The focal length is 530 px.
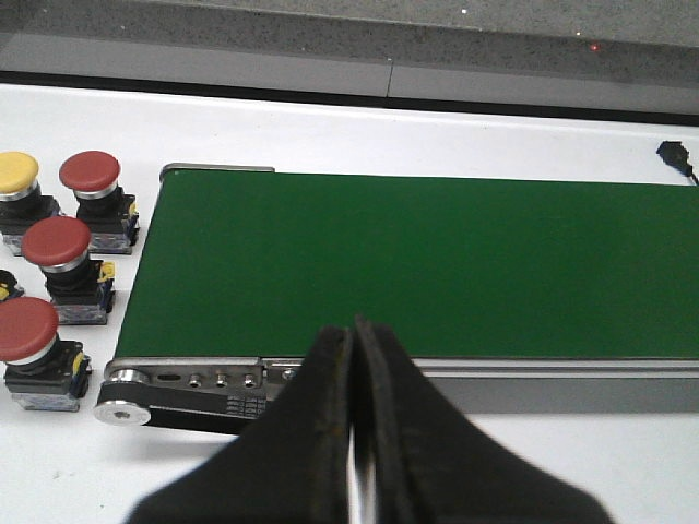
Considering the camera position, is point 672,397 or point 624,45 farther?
point 624,45

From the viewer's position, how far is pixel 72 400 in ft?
1.050

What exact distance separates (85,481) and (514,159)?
440 mm

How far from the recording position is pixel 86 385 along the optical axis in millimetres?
341

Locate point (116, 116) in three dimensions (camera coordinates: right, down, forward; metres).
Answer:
(-0.225, -0.117, 0.519)

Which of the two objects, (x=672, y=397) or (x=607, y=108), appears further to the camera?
(x=607, y=108)

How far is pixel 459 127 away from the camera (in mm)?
559

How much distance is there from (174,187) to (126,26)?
0.225 metres

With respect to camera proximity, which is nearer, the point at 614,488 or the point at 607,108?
the point at 614,488

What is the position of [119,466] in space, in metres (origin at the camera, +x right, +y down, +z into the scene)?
(-0.133, 0.132, 0.312)

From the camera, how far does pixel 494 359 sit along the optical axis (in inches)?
11.90

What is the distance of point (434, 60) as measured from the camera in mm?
527

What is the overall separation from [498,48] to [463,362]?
1.116 ft

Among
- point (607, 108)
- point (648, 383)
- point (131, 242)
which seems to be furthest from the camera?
point (607, 108)

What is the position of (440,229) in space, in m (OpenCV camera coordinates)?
(0.061, -0.005, 0.363)

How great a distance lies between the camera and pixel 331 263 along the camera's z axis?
336mm

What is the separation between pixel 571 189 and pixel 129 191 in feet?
1.167

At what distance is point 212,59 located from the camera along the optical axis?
0.527 metres

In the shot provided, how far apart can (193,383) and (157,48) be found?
14.23 inches

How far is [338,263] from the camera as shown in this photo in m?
0.337

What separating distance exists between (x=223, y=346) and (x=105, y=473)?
105mm

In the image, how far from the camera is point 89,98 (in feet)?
1.750

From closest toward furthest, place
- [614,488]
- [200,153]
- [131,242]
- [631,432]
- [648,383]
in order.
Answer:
[614,488]
[631,432]
[648,383]
[131,242]
[200,153]
